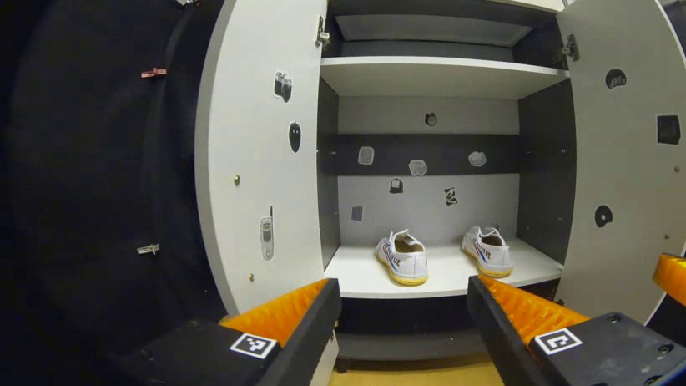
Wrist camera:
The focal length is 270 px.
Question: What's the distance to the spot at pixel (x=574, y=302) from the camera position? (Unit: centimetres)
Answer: Approx. 31.6 centimetres

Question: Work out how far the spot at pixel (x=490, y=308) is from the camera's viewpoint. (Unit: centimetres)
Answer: Approx. 10.2 centimetres

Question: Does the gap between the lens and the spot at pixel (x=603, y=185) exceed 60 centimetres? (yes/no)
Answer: No

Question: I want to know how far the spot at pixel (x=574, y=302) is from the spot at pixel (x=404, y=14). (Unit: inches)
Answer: Approx. 29.4 inches

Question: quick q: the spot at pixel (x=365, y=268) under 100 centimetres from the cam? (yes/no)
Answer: Yes

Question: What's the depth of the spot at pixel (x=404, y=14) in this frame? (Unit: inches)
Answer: Approx. 16.9 inches

